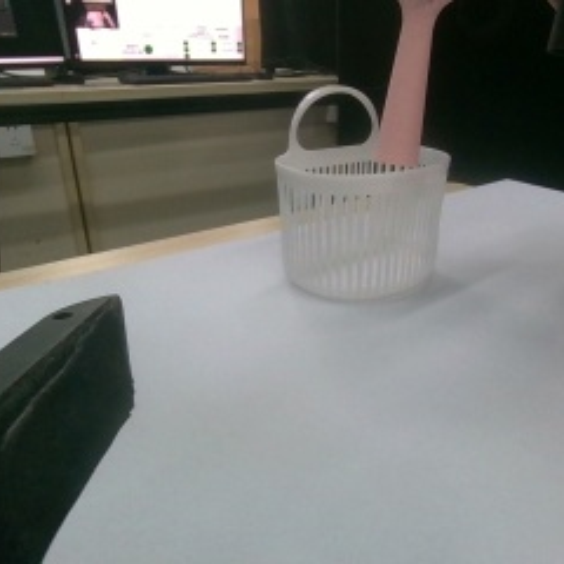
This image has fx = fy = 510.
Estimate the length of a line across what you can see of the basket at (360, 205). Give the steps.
True span ≈ 11.8 cm
Opposite edges: (277, 184), (440, 206)
Span in the image = √((440 − 277)² + (206 − 184)²) = 164 px
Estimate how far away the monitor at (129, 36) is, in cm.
169.4
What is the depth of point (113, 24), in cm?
159.7
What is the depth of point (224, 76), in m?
1.65
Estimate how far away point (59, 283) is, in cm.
38.8
